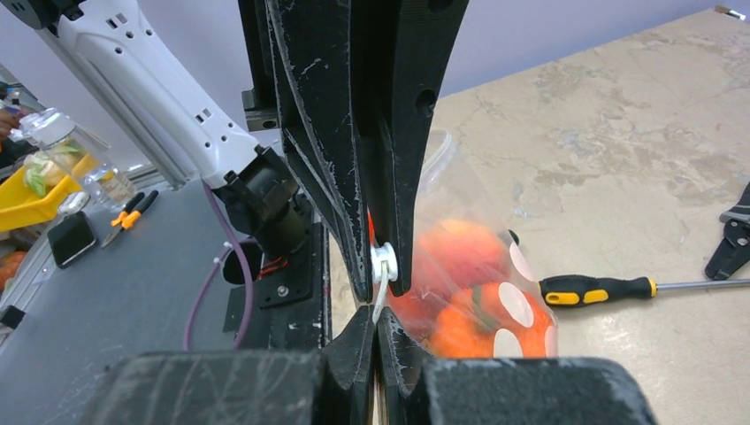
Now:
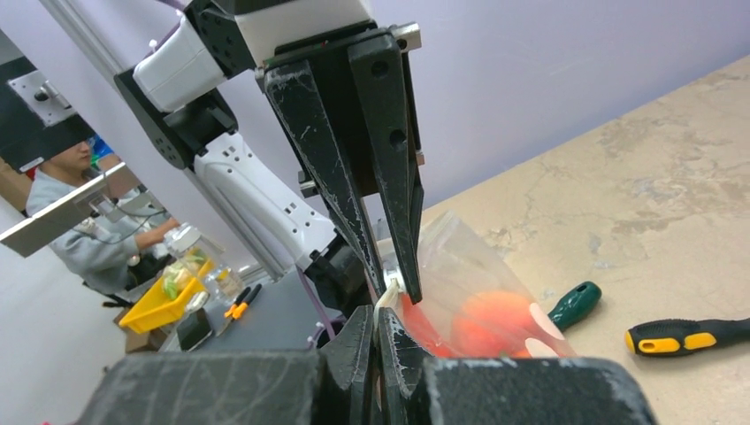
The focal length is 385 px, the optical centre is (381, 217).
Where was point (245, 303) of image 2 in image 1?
[137, 211]
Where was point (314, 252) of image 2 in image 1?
[230, 174]
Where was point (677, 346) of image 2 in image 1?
[577, 300]
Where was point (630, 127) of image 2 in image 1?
[565, 73]
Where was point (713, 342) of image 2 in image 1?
[605, 297]
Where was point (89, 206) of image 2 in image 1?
out of view
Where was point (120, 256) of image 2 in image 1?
out of view
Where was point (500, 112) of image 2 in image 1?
hidden
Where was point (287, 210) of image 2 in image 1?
[199, 118]
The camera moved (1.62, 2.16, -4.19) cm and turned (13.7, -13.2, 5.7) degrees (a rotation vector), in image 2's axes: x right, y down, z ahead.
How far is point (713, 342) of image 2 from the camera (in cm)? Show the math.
Same point in image 1: (605, 297)
Lens distortion: small
With the camera's turn undone = (605, 297) rotated by (-13.7, 13.2, -5.7) degrees = (789, 393)
Shift in x = 789 − 713 = 76 px
Pixels from centre = 789 − 381 = 408 px
Depth = (focal length × move right − pixels from centre × move ahead) ÷ shift = (385 × 1.62 − 408 × (-4.19)) ÷ 76 = (623.7 − (-1709.52)) ÷ 76 = 2333.22 ÷ 76 = 30.7 cm
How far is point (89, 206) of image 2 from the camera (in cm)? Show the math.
Same point in image 1: out of view, so can't triangulate
Depth ≈ 110.2 cm
